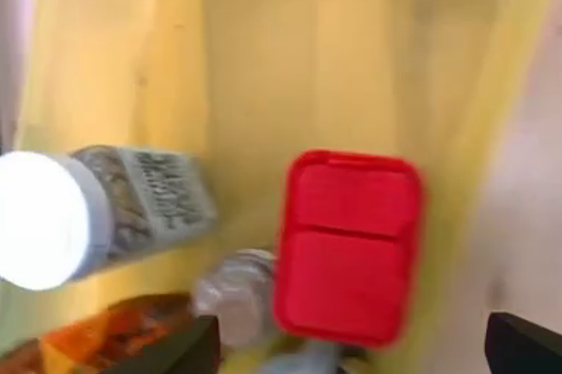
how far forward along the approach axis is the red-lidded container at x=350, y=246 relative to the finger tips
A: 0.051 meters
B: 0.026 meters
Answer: A
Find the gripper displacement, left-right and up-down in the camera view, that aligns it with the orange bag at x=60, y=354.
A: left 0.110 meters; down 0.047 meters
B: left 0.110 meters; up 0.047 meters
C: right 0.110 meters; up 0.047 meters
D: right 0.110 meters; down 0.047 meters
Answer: A
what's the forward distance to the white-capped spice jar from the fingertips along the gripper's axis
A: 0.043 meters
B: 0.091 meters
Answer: A
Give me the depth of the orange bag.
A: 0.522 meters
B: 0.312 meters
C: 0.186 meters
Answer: C
